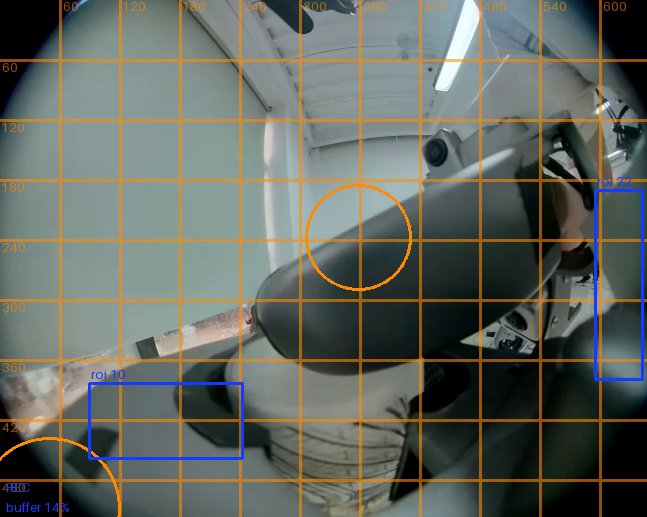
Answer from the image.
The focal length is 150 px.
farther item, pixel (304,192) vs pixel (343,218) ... pixel (343,218)
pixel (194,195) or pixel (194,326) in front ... pixel (194,195)
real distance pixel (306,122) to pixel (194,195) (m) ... 2.01
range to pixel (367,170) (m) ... 2.15
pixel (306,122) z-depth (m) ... 1.74
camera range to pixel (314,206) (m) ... 2.13
